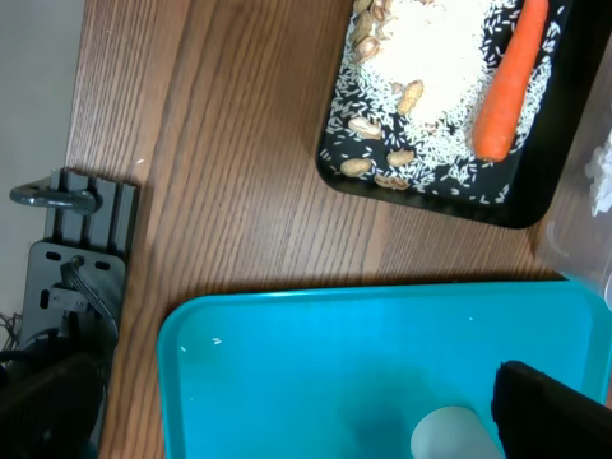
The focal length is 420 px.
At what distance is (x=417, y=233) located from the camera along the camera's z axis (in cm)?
35.7

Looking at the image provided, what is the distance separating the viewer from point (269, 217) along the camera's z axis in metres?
0.339

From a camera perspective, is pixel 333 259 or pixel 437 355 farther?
pixel 437 355

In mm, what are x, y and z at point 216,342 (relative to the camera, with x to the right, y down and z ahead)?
(-78, 98, 358)

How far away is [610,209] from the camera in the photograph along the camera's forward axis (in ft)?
1.013

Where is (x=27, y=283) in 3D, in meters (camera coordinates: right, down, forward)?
(-0.209, 0.041, 0.304)

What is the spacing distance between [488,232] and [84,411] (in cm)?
34.7

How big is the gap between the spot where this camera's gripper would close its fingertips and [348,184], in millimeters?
253

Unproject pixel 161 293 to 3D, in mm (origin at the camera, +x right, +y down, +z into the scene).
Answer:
(-121, 54, 343)

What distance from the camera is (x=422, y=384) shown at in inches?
15.36

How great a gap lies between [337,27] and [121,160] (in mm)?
193

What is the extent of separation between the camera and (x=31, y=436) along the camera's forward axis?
7.1cm

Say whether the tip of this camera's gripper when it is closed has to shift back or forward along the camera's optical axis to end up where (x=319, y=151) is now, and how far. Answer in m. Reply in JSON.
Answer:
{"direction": "forward", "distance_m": 0.235}

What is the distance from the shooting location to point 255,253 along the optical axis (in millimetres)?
344

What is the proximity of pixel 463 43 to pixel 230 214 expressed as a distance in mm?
225

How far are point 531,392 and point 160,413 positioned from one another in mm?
360

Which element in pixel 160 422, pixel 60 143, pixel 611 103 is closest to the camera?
pixel 611 103

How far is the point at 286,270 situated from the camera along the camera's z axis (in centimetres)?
35.1

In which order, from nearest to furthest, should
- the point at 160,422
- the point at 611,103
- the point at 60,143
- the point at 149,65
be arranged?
1. the point at 149,65
2. the point at 611,103
3. the point at 160,422
4. the point at 60,143

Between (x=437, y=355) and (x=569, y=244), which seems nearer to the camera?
(x=569, y=244)

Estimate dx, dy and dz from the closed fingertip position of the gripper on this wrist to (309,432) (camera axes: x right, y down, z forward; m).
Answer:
(0.006, 0.157, 0.293)

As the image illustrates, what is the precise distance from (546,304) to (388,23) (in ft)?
0.935

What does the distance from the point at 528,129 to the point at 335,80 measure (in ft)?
0.543

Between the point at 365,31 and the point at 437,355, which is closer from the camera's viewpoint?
the point at 365,31

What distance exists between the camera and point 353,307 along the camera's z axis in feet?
1.195

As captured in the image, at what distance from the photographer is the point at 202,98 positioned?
1.026ft

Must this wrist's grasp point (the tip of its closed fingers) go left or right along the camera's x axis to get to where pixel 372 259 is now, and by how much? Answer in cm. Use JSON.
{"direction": "right", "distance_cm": 6.0}
